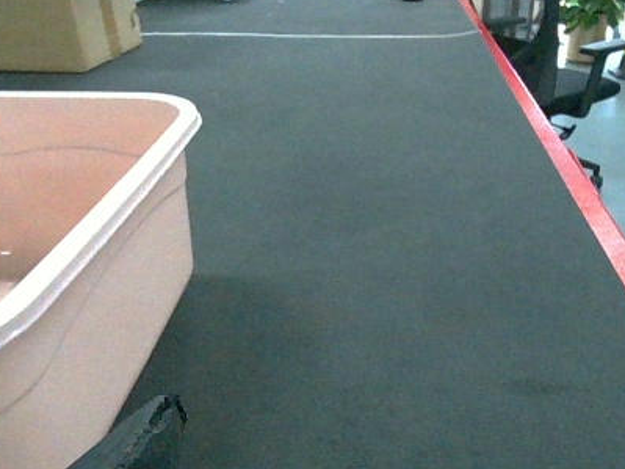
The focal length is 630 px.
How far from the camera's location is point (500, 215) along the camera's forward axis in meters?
0.640

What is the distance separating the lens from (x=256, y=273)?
1.813ft

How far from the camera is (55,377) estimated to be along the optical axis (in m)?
0.302

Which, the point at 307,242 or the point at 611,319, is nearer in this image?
the point at 611,319

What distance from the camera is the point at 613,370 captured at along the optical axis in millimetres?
412

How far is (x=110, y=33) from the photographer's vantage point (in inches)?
49.98

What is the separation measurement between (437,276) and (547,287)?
9.3cm

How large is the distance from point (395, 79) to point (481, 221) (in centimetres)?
54.3

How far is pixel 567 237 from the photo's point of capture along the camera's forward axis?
59.0cm

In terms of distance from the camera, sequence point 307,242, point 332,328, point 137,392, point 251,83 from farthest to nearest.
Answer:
point 251,83
point 307,242
point 332,328
point 137,392

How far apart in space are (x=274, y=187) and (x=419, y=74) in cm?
52.4

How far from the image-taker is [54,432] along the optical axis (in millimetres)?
309

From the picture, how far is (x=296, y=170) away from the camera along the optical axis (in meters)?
0.766

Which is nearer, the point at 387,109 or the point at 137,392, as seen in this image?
the point at 137,392

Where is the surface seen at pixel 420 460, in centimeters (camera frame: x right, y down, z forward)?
(6.3, 13.3, 35.6)

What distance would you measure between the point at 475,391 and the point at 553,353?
0.073m

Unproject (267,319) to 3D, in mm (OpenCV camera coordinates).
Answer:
(-35, 66, 490)

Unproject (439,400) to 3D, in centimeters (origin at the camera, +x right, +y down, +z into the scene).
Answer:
(8.3, 10.9, 39.9)

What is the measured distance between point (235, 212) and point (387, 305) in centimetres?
23.1

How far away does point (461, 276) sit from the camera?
0.533m

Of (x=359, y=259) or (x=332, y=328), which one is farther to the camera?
(x=359, y=259)

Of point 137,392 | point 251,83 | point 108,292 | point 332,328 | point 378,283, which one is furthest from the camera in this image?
point 251,83

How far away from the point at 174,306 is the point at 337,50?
3.076 feet
